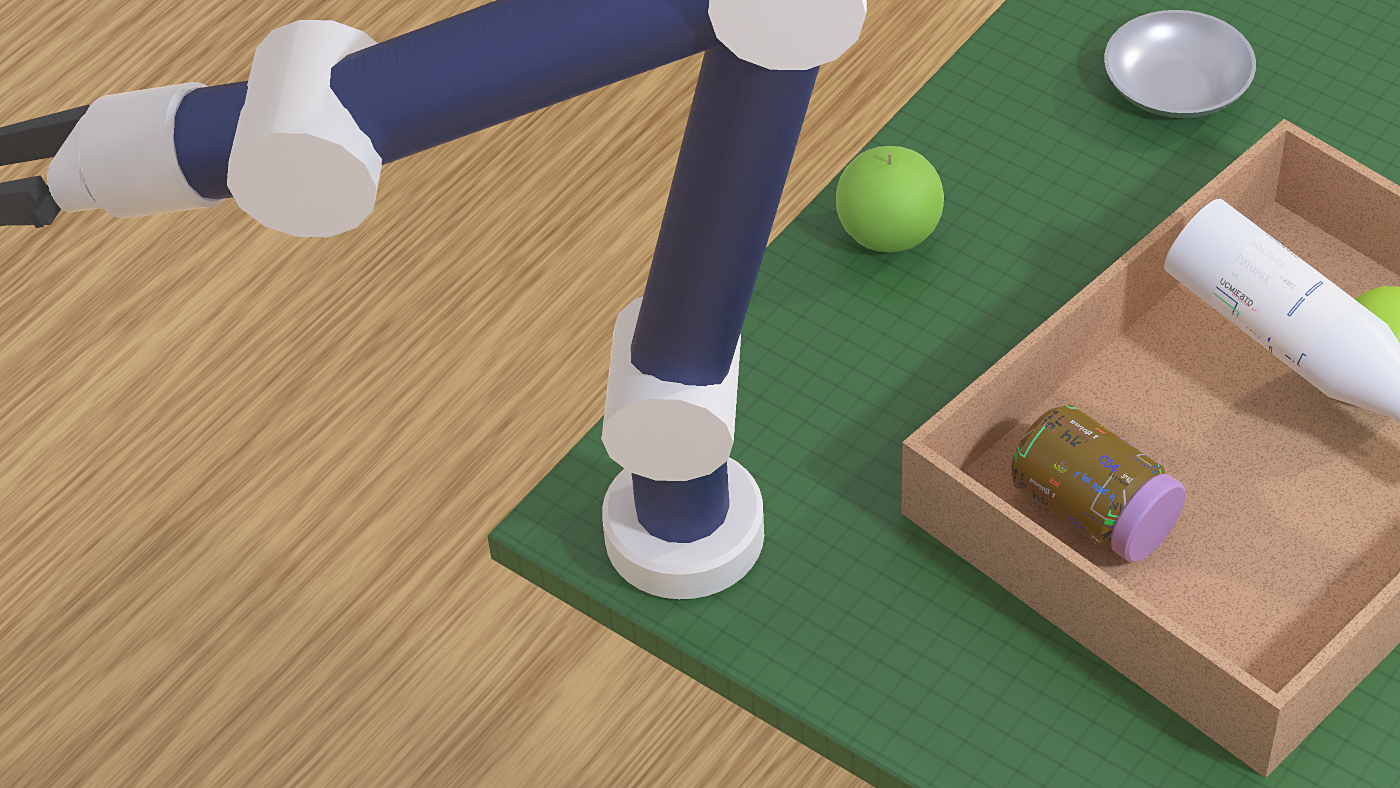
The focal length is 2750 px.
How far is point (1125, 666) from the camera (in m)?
1.724
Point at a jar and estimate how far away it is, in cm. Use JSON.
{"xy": [1097, 483], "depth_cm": 175.1}
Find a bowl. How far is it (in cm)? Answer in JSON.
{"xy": [1180, 63], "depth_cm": 208.1}
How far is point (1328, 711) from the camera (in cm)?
170.2
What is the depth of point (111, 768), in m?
2.543
